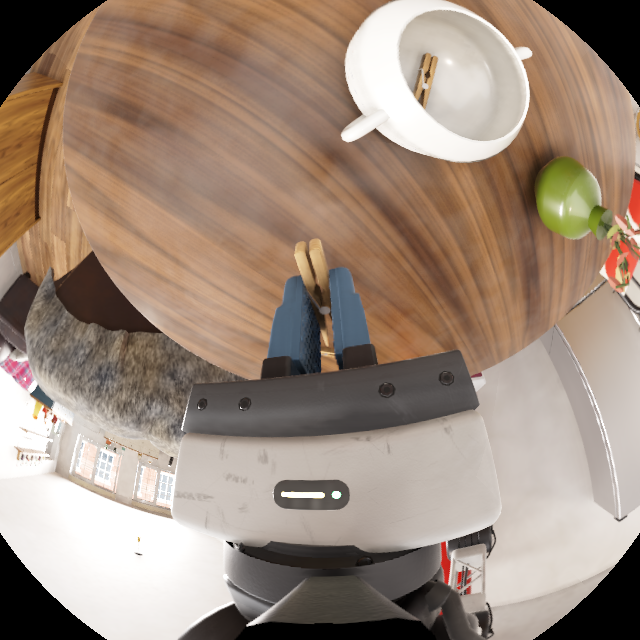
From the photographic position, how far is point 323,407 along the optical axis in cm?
6.1

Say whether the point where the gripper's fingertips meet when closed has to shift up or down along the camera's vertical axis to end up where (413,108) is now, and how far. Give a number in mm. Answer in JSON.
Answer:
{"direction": "up", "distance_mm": 111}

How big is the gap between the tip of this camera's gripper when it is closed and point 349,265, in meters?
0.16

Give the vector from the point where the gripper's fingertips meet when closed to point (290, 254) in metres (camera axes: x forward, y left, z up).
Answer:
(0.136, 0.037, 0.065)

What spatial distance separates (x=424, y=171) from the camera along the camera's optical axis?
0.19 metres

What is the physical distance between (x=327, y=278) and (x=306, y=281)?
0.034 feet

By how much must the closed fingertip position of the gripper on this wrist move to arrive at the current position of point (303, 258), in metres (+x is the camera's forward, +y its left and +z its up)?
(-0.029, 0.010, 0.015)

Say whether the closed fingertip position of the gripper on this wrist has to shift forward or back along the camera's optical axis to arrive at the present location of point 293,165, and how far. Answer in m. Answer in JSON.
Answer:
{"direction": "forward", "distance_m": 0.058}

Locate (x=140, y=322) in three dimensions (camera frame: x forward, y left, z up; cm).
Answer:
(77.1, 75.5, -1.1)

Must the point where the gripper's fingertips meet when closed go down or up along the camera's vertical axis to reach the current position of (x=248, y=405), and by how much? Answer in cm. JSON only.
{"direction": "down", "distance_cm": 3.9}

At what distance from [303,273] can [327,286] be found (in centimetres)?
1.4

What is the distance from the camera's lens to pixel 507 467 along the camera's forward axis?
1.09 metres

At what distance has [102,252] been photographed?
0.764ft

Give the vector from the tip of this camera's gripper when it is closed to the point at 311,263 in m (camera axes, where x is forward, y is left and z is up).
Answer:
(-0.020, 0.006, 0.015)

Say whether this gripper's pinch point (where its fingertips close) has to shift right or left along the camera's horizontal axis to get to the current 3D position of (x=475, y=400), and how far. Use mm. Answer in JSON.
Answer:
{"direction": "right", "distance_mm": 40}

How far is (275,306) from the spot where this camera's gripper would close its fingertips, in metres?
0.21

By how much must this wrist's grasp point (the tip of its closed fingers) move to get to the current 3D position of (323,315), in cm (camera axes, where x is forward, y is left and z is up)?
(-0.1, 0.0, -1.0)

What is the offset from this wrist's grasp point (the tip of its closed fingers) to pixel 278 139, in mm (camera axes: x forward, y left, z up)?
(37, 41, 155)

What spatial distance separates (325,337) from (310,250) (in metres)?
0.06

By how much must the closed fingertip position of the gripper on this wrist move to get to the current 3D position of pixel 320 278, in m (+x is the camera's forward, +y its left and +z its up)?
(-0.021, 0.002, 0.007)
